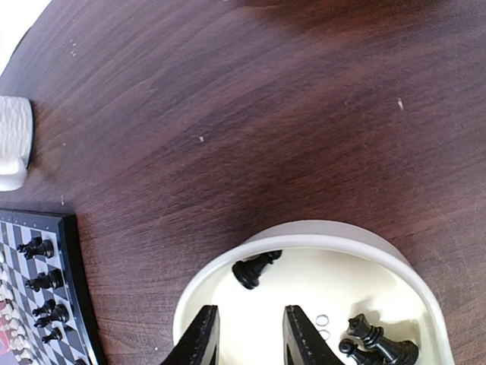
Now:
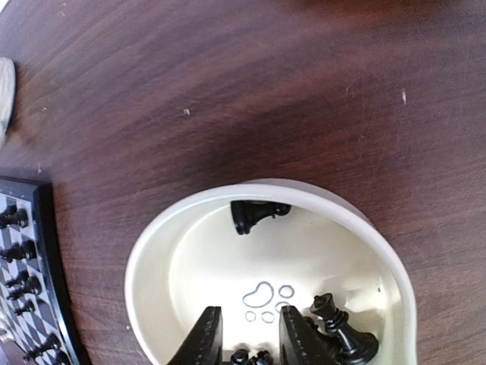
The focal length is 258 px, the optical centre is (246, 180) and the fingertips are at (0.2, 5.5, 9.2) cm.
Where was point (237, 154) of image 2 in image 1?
[251, 174]
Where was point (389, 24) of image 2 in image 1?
[378, 35]
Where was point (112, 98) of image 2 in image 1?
[130, 131]
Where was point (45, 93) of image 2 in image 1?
[63, 129]
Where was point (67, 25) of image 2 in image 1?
[80, 64]
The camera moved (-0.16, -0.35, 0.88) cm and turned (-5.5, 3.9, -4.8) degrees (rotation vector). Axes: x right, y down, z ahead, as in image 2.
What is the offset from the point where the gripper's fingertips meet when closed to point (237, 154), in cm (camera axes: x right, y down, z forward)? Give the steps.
In image 1: (251, 174)
Lens distortion: small
Corrected for the turn = (251, 174) rotated by (5.5, -3.9, 4.8) degrees = (235, 149)
Parallax in y = 149 − 154 = -5 px, too small to triangulate
Depth by eye ≈ 12.4 cm
Right of the camera = (x − centre x) × depth ÷ focal length = (237 − 246) × 12.4 ÷ 258 = -0.4 cm
Down from the camera = (y − centre y) × depth ÷ focal length = (154 − 180) × 12.4 ÷ 258 = -1.2 cm
Offset = (right, down, depth) − fingertips = (-0.4, -1.2, 12.4) − (0.2, 5.5, 9.2) = (-0.6, -6.7, 3.2) cm
Between the fingers? no
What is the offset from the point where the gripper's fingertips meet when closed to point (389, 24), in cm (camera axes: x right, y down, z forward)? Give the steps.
In image 1: (378, 35)
Lens distortion: too large to triangulate
Depth by eye ≈ 9.6 cm
Right of the camera ≈ 6.9 cm
Down from the camera ≈ -7.6 cm
Offset = (right, down, depth) − fingertips = (6.9, -7.6, 9.6) − (0.2, 5.5, 9.2) = (6.7, -13.1, 0.4) cm
Between the fingers? no
